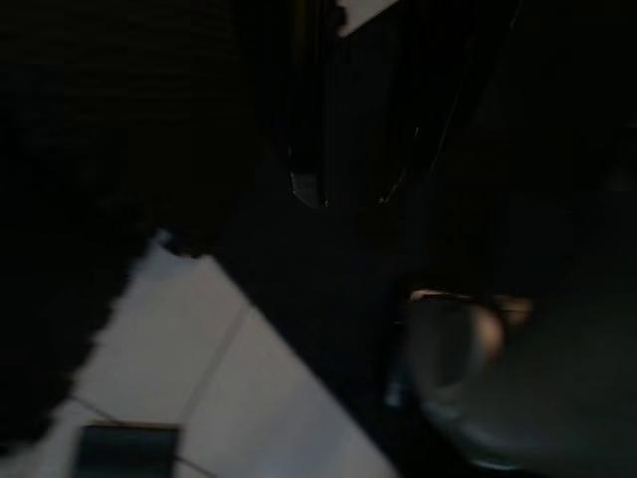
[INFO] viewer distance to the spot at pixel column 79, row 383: 526 mm
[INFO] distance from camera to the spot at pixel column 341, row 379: 545 mm
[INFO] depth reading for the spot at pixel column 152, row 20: 419 mm
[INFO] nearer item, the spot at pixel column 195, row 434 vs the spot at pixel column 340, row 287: The spot at pixel column 195, row 434
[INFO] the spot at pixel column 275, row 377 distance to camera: 539 mm
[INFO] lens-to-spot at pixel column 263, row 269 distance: 589 mm
